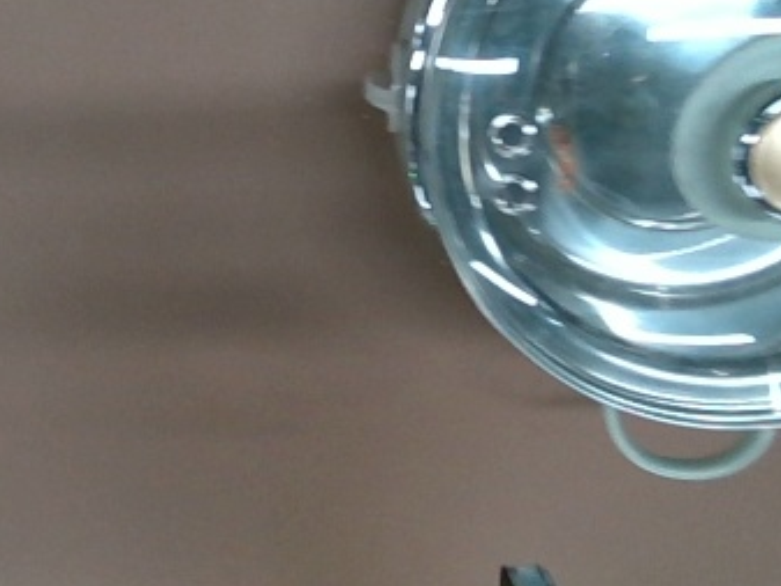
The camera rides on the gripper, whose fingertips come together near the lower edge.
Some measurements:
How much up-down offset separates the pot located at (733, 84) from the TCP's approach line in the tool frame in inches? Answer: 4.0 inches up.
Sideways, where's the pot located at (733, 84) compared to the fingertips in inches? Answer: 6.0 inches right.
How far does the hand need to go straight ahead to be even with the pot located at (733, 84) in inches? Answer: 5.3 inches.
